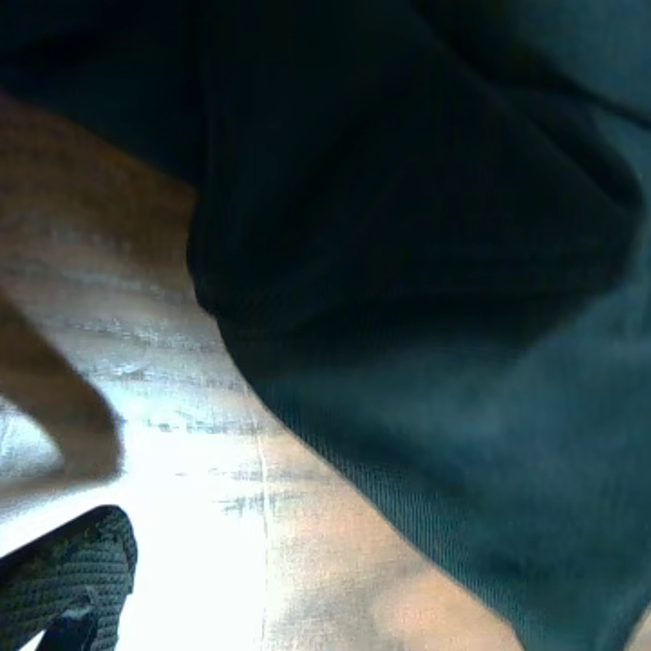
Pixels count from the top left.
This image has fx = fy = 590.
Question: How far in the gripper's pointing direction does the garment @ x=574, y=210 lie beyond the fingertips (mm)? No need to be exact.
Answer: 63 mm.

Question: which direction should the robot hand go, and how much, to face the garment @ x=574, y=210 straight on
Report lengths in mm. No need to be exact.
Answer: Right 38 mm, then up 36 mm.

